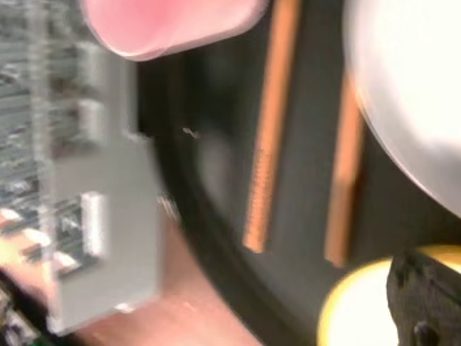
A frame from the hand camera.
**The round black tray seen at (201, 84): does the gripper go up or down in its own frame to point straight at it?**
down

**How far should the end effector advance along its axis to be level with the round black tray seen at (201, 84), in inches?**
8.3 inches

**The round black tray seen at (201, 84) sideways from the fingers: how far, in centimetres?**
right: 1.1 centimetres

